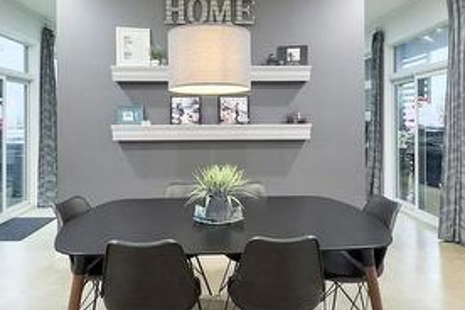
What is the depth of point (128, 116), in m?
3.99
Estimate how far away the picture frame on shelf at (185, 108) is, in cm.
405.1
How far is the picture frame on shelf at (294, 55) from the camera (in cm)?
408.2
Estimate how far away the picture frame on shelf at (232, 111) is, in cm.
405.9
